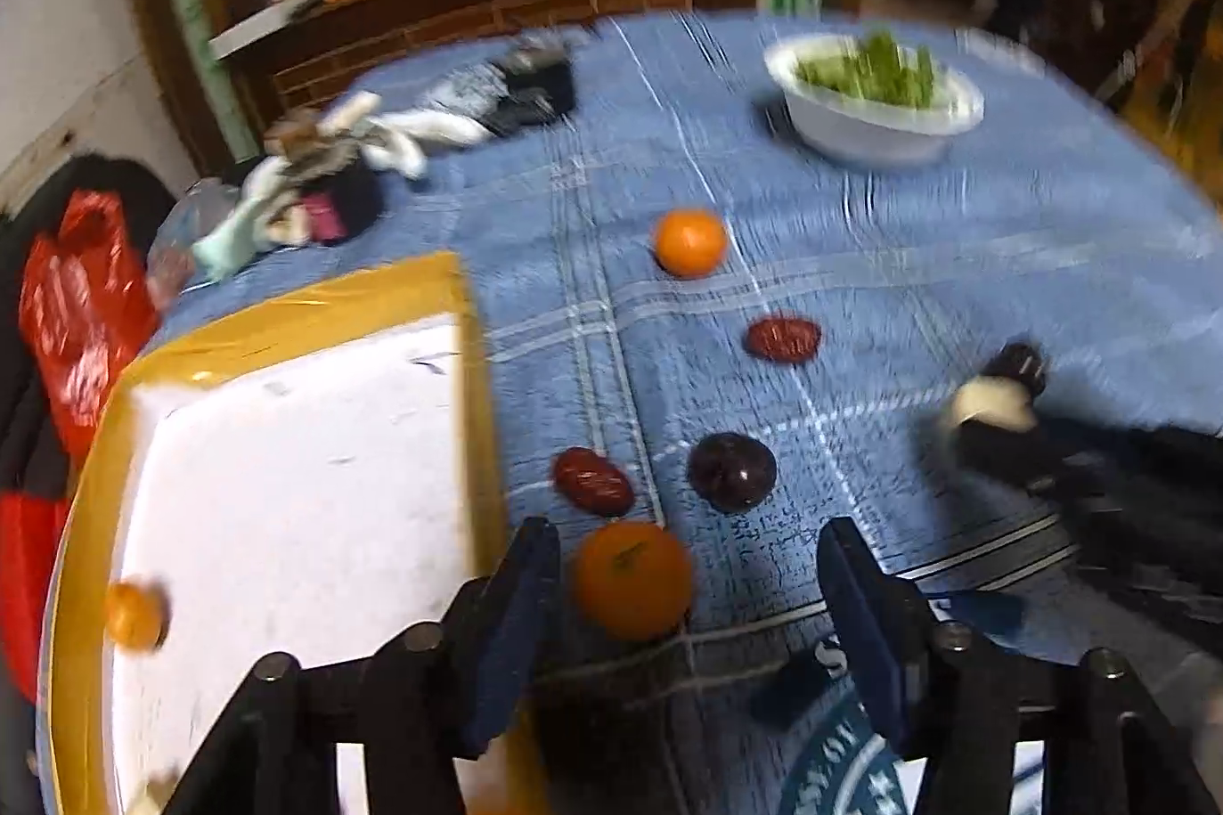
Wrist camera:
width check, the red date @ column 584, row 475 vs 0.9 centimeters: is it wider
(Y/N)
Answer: Y
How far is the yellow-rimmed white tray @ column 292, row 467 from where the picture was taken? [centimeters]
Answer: It's roughly 19.7 centimeters from the lens.
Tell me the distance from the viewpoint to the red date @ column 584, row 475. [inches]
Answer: 7.2 inches from the camera.
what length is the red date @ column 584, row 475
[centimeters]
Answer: Probably 3.1 centimeters.
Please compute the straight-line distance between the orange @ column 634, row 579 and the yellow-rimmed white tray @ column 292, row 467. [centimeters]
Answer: 17.1 centimeters
